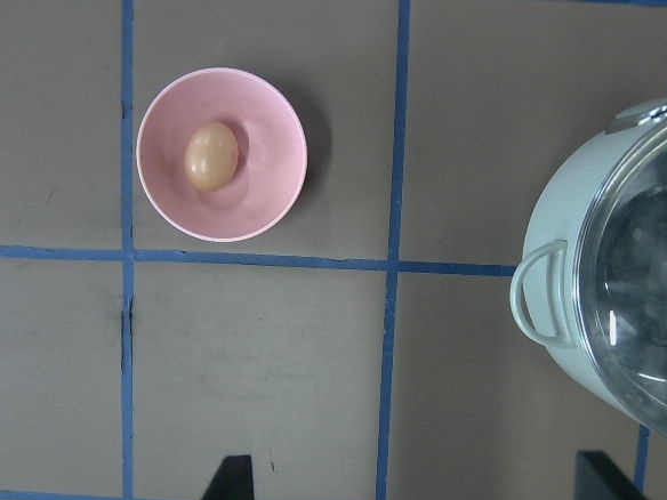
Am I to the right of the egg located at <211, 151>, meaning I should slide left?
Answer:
Yes
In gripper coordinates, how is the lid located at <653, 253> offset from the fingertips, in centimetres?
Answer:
21.6cm right, 4.7cm up, 26.9cm forward
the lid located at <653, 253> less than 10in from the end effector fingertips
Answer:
No
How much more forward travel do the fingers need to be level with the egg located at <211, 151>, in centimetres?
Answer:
About 29.0cm
